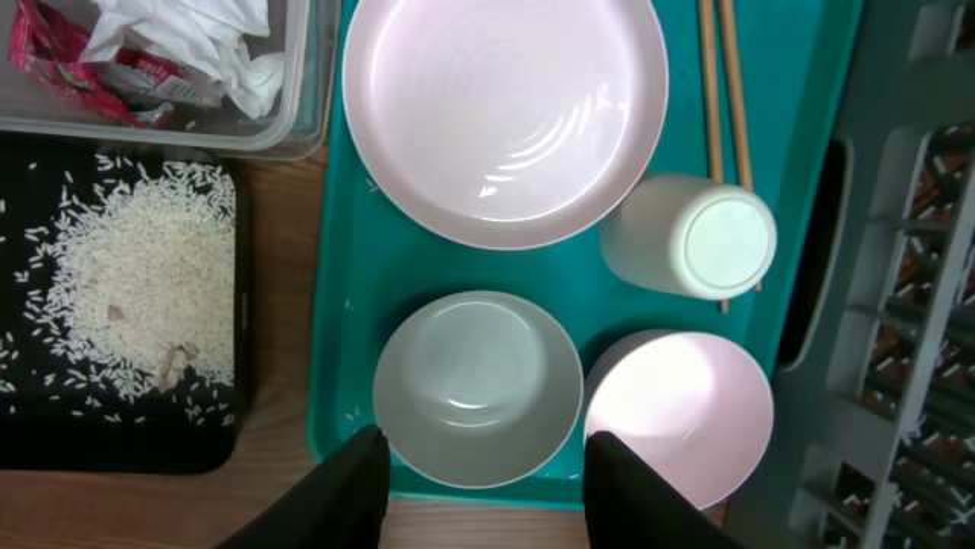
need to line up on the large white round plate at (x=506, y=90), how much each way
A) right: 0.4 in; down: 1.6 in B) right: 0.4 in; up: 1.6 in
B
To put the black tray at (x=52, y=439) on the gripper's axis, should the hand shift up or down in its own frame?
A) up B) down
B
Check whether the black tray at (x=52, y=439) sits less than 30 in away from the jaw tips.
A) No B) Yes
B
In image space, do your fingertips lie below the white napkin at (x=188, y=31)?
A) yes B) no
A
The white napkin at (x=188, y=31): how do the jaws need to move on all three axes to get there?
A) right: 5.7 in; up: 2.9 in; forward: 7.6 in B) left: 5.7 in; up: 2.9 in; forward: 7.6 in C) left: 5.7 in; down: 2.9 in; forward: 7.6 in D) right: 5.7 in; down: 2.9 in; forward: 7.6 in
B
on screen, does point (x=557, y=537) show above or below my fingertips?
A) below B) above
A
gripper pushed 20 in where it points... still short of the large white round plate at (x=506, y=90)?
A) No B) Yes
A
